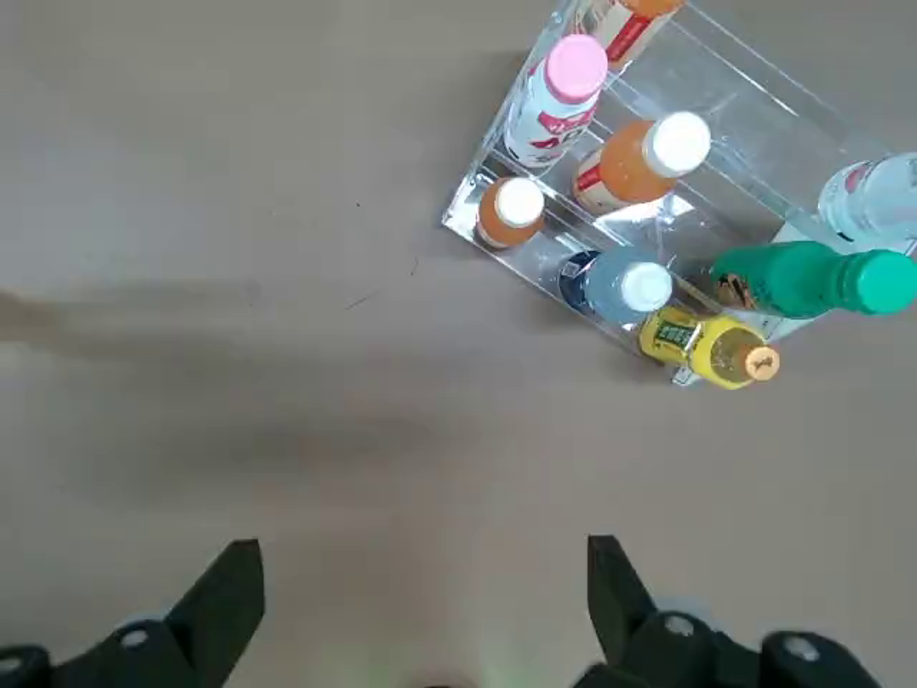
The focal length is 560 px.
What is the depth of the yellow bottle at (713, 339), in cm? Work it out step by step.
Physical span ≈ 6.0 cm
Endpoints: (698, 375), (724, 316)
Apparent span = √((724 − 698)² + (375 − 316)²) = 64 px
Distance = focal length × physical span ÷ apparent span = 560 × 6.0 ÷ 64 = 52.5 cm
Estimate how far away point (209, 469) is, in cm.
69.0
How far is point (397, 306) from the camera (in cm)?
66.5
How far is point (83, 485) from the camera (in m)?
0.691
